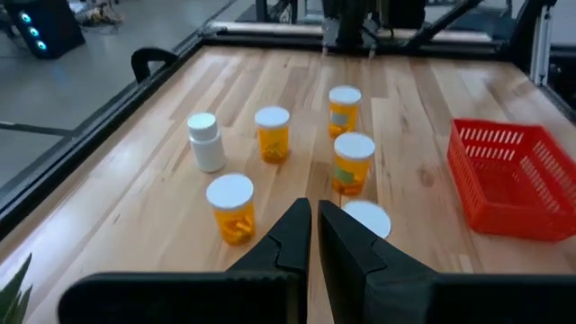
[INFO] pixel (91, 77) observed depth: 261.4 cm
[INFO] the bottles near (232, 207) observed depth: 26.3 cm
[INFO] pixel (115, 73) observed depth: 267.5 cm
